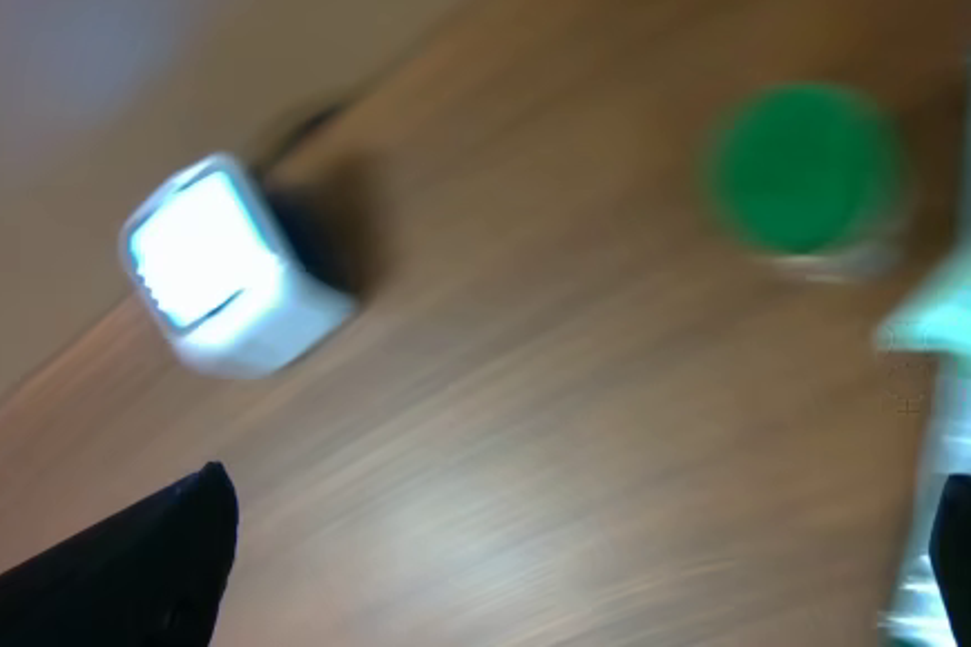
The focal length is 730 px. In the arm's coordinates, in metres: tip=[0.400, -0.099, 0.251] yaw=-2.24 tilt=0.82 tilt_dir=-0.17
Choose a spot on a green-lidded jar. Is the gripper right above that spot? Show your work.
Green-lidded jar: at (806, 163)
Spot straight below the gripper: (853, 465)
Gap right in the picture: about 0.003 m
Gap up in the picture: about 0.111 m
Picture right, in the arm's axes = (cos(yaw), sin(yaw)) = (cos(-2.24), sin(-2.24)) = (-0.620, -0.784)
Picture up, in the arm's axes = (-sin(yaw), cos(yaw)) = (0.784, -0.620)
Move = gap right * picture right + gap up * picture up = 0.003 * (-0.620, -0.784) + 0.111 * (0.784, -0.620) = (0.085, -0.071) m
Goal = tip + move = (0.400, -0.099) + (0.085, -0.071) = (0.485, -0.170) m
Length of the move = sqrt(0.085^2 + (-0.071)^2) = 0.111 m
Lined up (within 0.02 m)? 0.111 >= 0.02, so no
